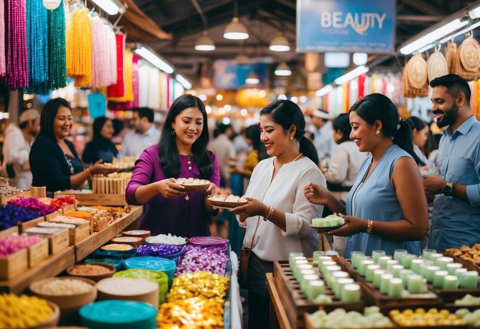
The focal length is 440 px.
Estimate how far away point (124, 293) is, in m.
2.158
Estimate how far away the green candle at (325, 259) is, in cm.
252.5
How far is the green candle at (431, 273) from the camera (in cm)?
225.8
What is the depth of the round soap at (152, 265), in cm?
267.8
